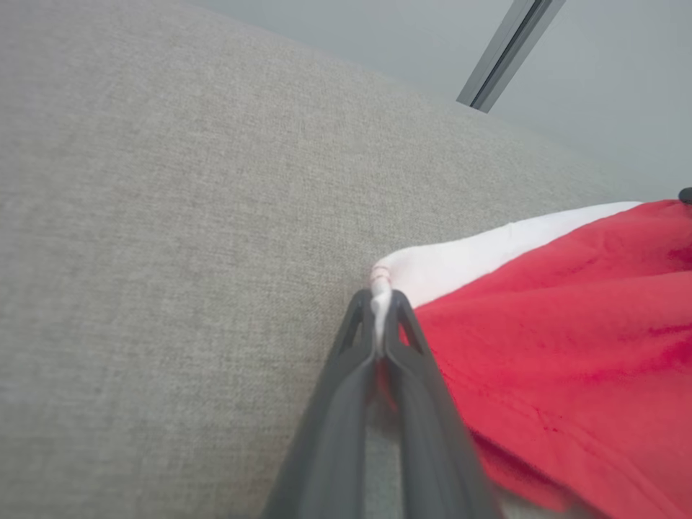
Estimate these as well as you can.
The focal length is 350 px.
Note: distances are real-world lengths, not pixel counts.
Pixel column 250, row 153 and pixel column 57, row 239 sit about 0.074m from each other.
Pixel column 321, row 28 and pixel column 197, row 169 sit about 0.494m from each other.
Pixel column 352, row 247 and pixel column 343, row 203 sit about 0.024m from each other.
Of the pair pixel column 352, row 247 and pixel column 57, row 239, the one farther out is pixel column 352, row 247.
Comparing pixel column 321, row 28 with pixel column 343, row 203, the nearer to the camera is pixel column 343, row 203.
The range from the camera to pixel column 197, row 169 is 0.140m.
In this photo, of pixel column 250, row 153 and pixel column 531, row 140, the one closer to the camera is pixel column 250, row 153.
